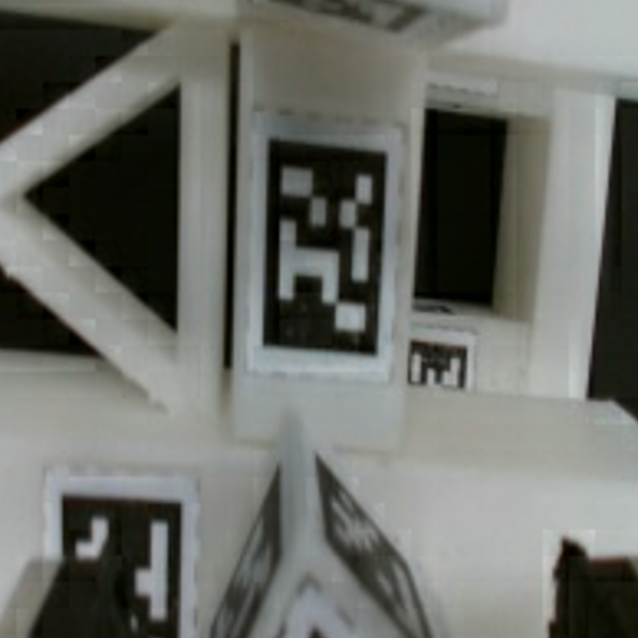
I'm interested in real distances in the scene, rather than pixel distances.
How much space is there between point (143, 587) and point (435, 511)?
2.09 inches

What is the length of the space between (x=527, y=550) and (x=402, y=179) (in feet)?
0.152

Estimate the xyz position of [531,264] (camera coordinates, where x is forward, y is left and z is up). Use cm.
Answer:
(17.2, -7.0, 1.0)

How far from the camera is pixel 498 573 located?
9.8cm

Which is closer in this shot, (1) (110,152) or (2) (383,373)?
(2) (383,373)

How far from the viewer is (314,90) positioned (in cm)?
8.5

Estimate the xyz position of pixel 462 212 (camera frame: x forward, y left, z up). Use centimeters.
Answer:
(19.1, -5.2, 2.2)

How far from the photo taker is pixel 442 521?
0.096 meters

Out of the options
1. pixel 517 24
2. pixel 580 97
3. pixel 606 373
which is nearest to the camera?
pixel 517 24

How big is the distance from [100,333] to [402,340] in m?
0.055

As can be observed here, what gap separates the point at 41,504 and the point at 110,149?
102 millimetres

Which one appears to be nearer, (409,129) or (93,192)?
(409,129)

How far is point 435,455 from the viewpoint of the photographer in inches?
3.85

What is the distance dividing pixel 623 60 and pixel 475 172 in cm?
10.2

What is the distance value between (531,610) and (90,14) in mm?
102

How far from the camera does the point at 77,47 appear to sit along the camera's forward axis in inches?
6.66

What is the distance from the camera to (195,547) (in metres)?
0.092

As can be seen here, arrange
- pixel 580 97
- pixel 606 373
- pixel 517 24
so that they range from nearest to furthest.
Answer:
pixel 517 24, pixel 580 97, pixel 606 373

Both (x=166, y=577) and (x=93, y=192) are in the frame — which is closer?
(x=166, y=577)

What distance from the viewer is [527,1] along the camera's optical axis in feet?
0.281

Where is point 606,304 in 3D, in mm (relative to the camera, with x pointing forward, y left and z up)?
(198, -108, 3)

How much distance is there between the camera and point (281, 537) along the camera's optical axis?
0.069 meters

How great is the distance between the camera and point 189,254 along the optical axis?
0.095 metres
